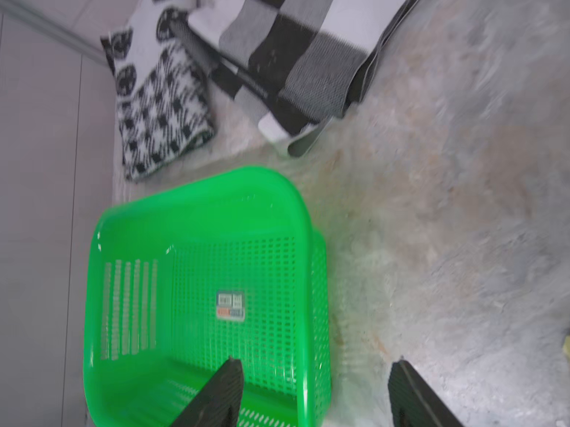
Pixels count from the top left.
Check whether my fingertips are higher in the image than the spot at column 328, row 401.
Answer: yes
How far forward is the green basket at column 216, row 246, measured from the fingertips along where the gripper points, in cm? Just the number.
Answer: 24.1
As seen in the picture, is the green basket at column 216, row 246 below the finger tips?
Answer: no
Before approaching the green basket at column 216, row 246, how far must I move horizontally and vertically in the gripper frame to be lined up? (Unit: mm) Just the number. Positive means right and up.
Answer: [-149, -99]
